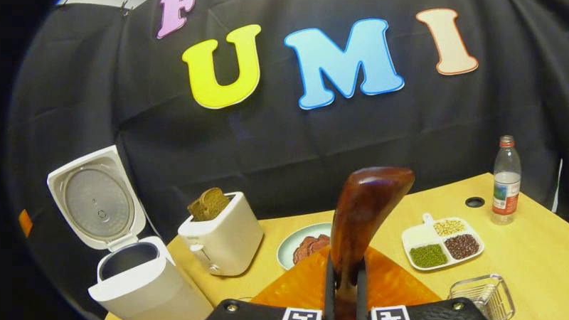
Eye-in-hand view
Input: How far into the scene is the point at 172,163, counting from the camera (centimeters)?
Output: 88.8 centimeters.
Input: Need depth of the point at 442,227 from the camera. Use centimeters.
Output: 38.9 centimeters.
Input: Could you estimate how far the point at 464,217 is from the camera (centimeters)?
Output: 38.8 centimeters.
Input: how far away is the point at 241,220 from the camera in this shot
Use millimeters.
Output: 540 millimeters.
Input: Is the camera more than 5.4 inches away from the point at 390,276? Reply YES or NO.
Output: NO.
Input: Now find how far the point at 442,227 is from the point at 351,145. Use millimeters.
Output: 398 millimeters.
